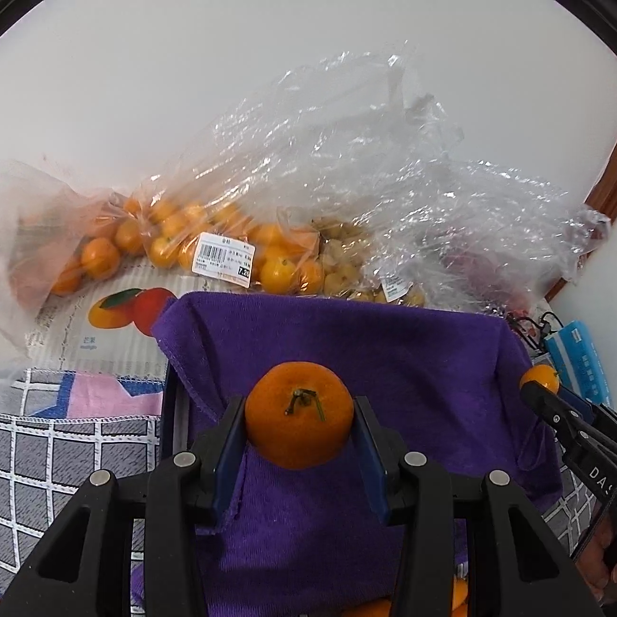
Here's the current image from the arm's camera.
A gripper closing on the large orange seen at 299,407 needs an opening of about 3.8 cm.
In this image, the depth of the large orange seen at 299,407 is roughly 9.3 cm.
